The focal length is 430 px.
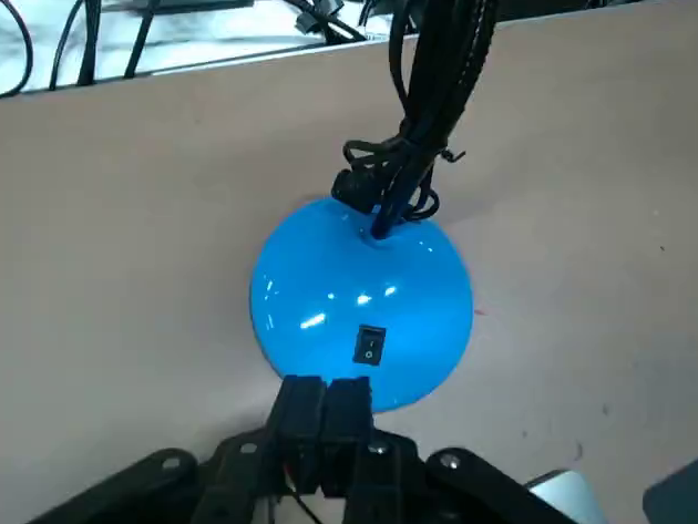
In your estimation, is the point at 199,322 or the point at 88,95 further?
the point at 88,95

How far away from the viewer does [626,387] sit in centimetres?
28.0

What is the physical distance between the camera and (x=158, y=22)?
13.06 inches

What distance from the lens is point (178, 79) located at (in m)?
0.307

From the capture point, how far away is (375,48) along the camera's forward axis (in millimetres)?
350

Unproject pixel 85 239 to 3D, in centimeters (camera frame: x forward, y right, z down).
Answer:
(25.6, -15.7, -1.3)

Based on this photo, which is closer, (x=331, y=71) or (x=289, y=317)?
(x=289, y=317)

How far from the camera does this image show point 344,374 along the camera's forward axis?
0.801 ft

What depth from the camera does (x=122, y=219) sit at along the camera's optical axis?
265 mm

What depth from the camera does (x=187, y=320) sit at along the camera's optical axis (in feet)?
0.818

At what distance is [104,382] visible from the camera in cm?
23.1

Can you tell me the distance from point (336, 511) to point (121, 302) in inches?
6.59

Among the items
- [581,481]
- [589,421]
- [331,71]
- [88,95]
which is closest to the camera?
[581,481]

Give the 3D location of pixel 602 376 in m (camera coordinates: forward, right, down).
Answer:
(0.280, 0.168, 0.076)

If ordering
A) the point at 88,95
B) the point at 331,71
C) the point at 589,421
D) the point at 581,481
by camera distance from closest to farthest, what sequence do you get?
the point at 581,481 < the point at 589,421 < the point at 88,95 < the point at 331,71

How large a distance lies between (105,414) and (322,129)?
227 millimetres

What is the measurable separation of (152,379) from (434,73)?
0.684 feet

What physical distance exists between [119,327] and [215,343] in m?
0.054

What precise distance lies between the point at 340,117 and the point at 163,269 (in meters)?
0.166

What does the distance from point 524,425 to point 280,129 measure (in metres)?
0.255

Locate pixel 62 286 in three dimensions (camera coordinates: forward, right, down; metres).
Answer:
(0.245, -0.164, 0.014)

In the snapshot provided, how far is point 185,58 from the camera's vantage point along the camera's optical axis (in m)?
0.325

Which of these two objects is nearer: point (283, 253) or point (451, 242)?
point (283, 253)
